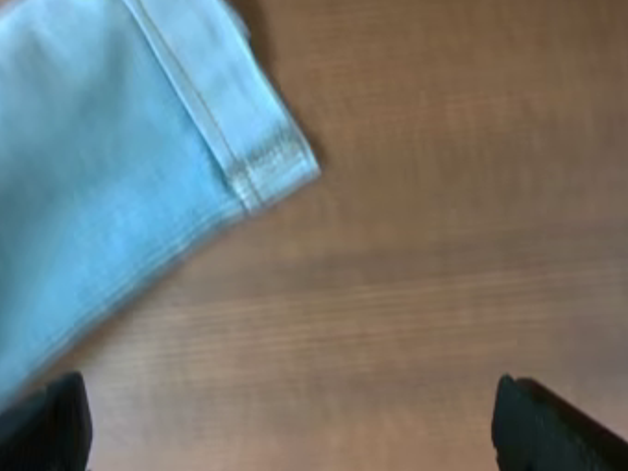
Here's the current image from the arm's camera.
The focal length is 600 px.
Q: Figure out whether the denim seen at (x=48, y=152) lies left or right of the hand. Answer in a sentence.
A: To line up with the denim, the gripper must shift left.
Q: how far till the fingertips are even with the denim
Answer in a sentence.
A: In the gripper's forward direction, the gap from the tips to the denim measures 14.9 cm.
